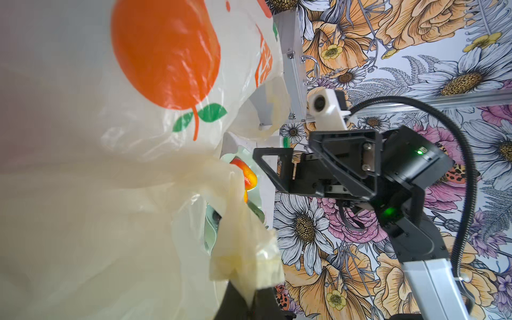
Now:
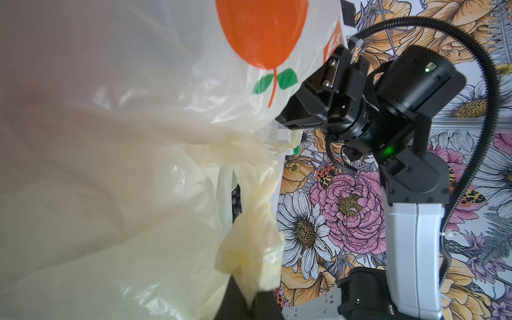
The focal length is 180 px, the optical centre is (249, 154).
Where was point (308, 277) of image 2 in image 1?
[312, 273]
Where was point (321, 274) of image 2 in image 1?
[324, 268]
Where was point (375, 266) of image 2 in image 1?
[377, 253]
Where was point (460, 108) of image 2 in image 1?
[446, 85]
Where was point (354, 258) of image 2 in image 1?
[356, 248]
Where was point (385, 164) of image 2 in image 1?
moved
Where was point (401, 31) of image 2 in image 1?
[378, 13]
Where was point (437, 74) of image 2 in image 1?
moved
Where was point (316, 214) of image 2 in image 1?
[315, 208]
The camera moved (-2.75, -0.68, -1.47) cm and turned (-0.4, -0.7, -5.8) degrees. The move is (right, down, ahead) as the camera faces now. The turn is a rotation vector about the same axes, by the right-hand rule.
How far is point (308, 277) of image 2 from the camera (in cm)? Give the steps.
In image 1: (312, 273)
Lens distortion: small, but non-square pixels can throw off triangulation
Estimated depth: about 74.8 cm
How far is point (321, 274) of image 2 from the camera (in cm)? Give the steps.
In image 1: (324, 268)
Lens distortion: small, but non-square pixels can throw off triangulation
Estimated depth: about 73.8 cm
